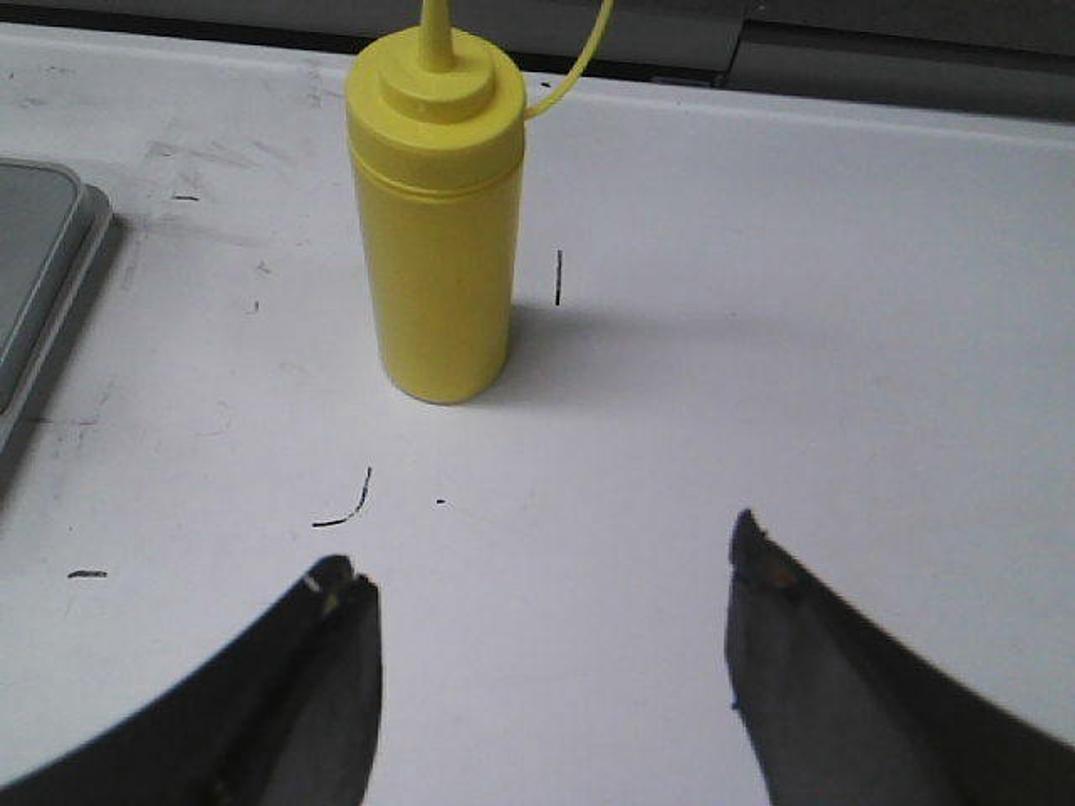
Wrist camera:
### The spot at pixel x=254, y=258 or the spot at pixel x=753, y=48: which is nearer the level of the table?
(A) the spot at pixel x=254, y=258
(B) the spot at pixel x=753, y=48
A

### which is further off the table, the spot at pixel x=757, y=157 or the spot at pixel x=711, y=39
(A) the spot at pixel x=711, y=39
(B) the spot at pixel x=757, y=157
A

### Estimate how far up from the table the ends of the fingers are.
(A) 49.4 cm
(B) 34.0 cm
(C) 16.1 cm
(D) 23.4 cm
D

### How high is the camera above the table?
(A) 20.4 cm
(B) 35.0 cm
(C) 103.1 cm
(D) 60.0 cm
B

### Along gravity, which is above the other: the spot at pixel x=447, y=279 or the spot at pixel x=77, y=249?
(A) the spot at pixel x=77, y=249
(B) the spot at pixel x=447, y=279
B

